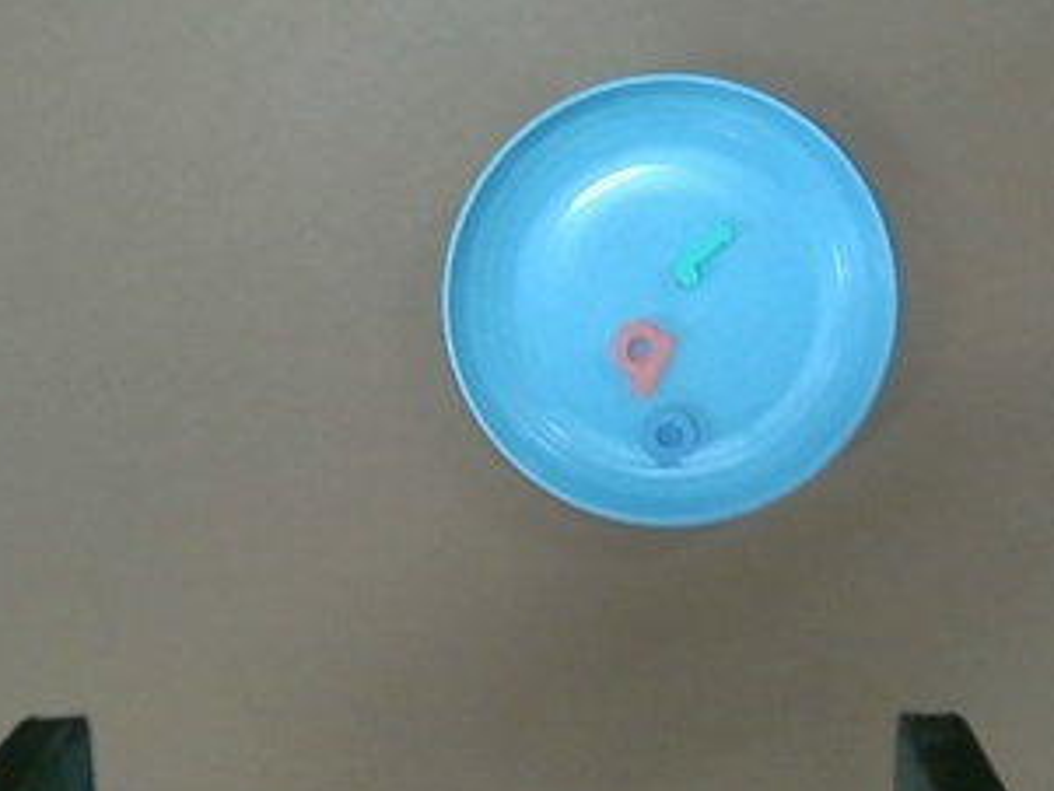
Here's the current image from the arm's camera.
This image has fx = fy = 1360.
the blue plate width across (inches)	7.7
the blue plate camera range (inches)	23.9
